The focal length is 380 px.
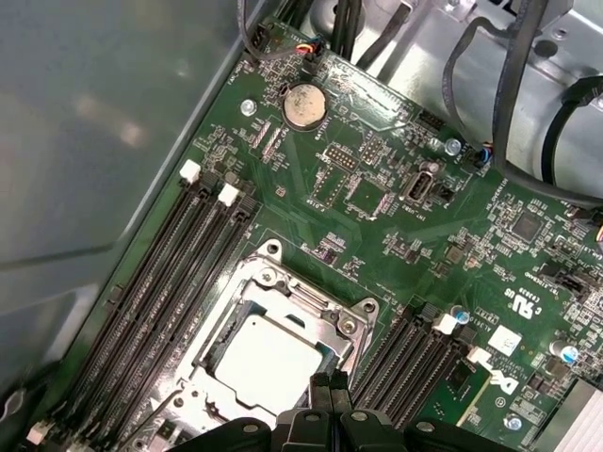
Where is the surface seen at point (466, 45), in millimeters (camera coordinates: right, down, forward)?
(85, -95, 188)

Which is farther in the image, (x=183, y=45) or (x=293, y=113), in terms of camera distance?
(x=293, y=113)

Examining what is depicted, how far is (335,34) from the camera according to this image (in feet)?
0.62

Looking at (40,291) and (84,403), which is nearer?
(40,291)

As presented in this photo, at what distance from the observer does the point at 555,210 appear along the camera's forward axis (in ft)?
0.59

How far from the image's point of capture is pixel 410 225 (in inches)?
7.18

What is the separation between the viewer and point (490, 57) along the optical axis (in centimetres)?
19.0

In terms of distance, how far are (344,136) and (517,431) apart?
6.79 inches

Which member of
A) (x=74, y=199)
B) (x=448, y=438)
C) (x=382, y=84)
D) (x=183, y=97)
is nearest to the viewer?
(x=448, y=438)

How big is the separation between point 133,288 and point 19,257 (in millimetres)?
70

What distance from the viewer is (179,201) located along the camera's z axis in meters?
0.18

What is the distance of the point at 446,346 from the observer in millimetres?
179

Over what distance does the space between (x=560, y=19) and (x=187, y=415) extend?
0.22 meters

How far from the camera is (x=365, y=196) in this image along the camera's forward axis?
182 millimetres

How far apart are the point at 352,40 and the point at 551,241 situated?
14.0 cm

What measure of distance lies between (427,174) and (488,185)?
3.7 cm

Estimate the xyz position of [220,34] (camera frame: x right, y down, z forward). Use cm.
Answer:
(-3.4, -8.3, 15.6)

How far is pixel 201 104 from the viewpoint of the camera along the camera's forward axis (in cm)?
17.5

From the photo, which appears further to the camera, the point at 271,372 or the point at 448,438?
the point at 271,372

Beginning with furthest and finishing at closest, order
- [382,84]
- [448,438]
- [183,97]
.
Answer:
[382,84]
[183,97]
[448,438]

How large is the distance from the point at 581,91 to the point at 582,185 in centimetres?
4.7

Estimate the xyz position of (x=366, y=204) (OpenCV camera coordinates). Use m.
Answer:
(0.032, -0.013, 0.182)

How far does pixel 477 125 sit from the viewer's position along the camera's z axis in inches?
7.53
